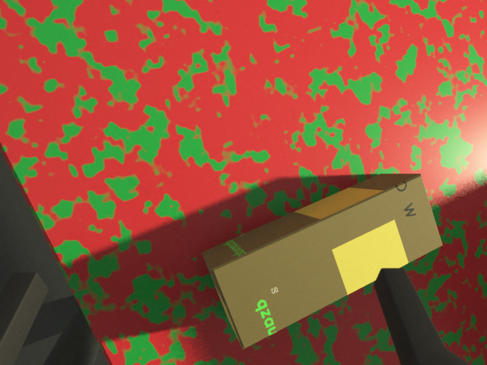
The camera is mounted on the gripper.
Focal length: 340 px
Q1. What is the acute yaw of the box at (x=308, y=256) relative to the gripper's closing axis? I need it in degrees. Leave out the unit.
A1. 20

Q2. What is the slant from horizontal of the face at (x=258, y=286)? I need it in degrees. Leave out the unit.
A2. 0

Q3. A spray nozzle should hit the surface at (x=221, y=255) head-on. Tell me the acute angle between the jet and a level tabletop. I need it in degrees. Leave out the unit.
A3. 0

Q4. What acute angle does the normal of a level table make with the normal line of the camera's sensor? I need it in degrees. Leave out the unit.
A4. 14

